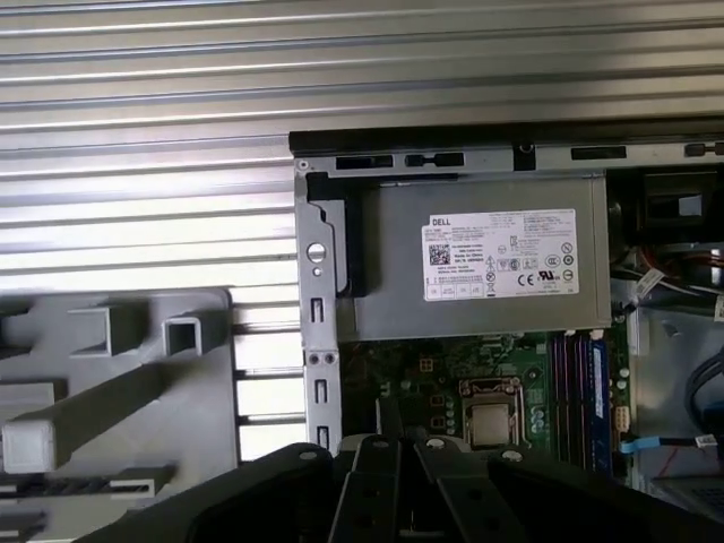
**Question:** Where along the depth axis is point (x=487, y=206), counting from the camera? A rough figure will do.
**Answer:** 22 centimetres

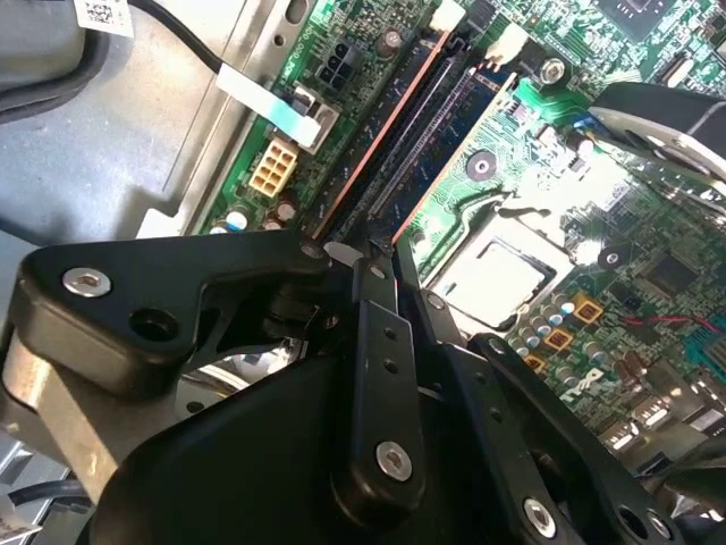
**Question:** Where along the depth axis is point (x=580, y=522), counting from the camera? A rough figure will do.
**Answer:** 8 centimetres

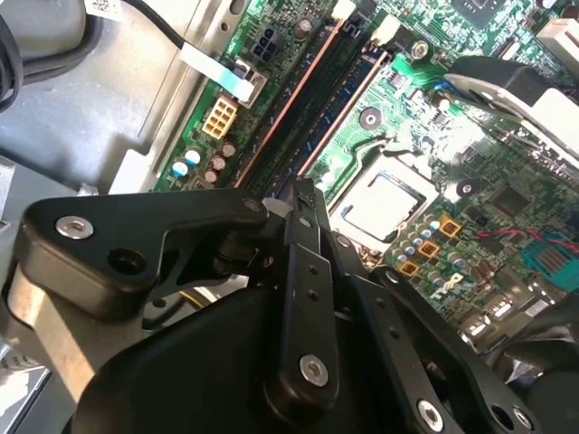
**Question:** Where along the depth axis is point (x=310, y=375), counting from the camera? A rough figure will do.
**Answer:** 6 centimetres

